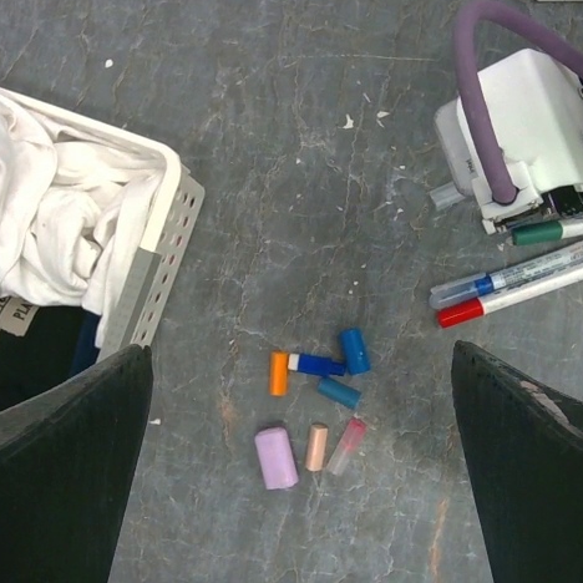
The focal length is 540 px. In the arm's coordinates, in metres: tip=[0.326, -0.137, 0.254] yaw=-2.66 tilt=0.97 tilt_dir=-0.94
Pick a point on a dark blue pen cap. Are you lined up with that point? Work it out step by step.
Dark blue pen cap: pixel (358, 365)
Where the gripper would land if it went straight down: (374, 336)
Error right in the image ≈ -0.010 m
Error up in the image ≈ -0.019 m
Image right, in the arm's axes = (cos(yaw), sin(yaw)) = (cos(-2.66), sin(-2.66)) = (-0.886, -0.463)
Image up, in the arm's axes = (-sin(yaw), cos(yaw)) = (0.463, -0.886)
Move = error right × image right + error up × image up = -0.010 × (-0.886, -0.463) + (-0.019) × (0.463, -0.886) = (0.000, 0.021) m
Goal = tip + move = (0.326, -0.137) + (0.000, 0.021) = (0.326, -0.116) m
Length of the move = √(0.000² + 0.021²) = 0.021 m
Lined up (within 0.02 m)? 0.021 ≥ 0.02, so no
